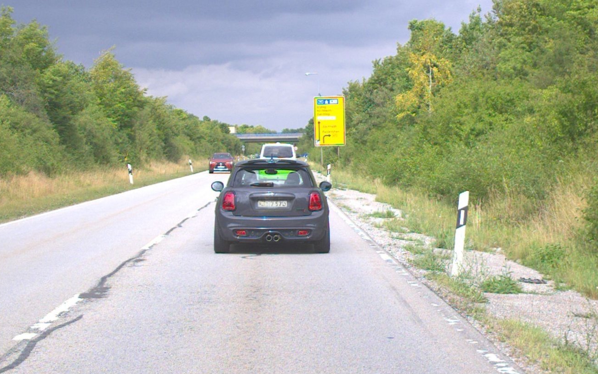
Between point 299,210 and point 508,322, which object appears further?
point 299,210

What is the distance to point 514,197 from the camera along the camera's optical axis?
121 ft

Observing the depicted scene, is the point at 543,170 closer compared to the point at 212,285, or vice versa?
the point at 212,285

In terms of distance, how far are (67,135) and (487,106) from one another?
29.2 metres

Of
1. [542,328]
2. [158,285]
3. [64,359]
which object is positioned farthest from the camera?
[158,285]

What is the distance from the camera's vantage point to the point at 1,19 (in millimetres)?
74534

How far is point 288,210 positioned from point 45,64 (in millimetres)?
54330

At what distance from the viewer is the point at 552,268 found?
22.2 meters

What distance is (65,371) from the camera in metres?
10.8

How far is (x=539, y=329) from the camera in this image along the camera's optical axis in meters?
13.5

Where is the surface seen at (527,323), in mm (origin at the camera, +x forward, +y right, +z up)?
(13621, 1975, -1170)

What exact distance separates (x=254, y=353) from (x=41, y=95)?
62991mm

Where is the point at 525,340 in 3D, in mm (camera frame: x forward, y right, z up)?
(12744, 1830, -1227)

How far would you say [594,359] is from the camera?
11361 mm

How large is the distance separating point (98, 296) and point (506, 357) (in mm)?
6046

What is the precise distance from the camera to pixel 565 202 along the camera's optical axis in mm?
31283

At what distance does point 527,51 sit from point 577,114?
15891mm

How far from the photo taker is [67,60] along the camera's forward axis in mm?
78278

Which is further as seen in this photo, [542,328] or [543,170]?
[543,170]

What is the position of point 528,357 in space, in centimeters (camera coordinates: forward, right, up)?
(1174, 171, -126)

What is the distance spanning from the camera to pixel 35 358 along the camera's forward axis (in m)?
11.6

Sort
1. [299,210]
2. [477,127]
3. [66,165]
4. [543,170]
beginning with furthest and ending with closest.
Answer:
1. [66,165]
2. [477,127]
3. [543,170]
4. [299,210]

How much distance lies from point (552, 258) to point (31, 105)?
176ft
